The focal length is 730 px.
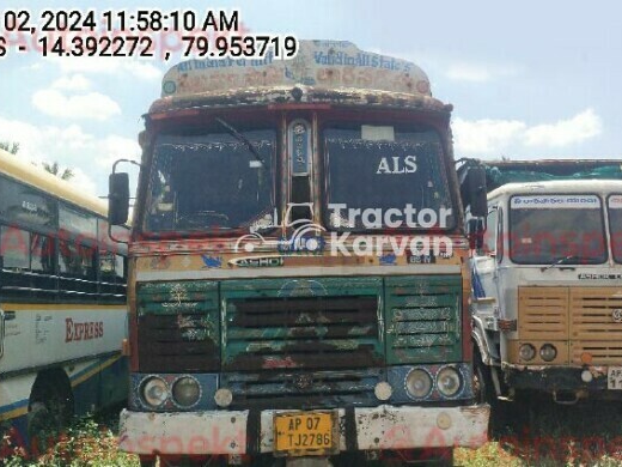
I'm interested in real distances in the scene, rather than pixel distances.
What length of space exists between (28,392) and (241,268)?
342 cm

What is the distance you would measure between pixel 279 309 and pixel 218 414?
781mm

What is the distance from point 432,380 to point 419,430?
40cm

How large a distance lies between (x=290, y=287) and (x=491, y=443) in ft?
12.5

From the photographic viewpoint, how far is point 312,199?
518 cm

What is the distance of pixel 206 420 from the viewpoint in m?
4.69

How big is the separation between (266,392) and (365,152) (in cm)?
183

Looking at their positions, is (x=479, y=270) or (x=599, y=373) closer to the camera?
(x=599, y=373)

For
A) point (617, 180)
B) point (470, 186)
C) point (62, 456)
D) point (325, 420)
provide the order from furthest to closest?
point (617, 180), point (62, 456), point (470, 186), point (325, 420)

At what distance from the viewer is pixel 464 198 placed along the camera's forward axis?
19.1 feet

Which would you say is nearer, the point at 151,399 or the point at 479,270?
the point at 151,399

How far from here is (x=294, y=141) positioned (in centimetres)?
529

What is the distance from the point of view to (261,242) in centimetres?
505

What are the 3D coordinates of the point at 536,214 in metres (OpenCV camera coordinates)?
(2.43, -0.20, 7.84)

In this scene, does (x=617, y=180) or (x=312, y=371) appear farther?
(x=617, y=180)

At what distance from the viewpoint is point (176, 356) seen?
498 centimetres

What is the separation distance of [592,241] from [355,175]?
12.0 feet

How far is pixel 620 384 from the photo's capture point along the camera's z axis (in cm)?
724

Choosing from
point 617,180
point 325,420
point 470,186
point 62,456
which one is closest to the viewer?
point 325,420

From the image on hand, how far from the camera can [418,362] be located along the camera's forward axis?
4.95 m

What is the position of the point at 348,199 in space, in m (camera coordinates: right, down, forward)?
(0.27, -0.24, 5.22)

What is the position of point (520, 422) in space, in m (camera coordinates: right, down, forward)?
(2.49, 2.24, 8.64)

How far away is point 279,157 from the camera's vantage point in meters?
5.27
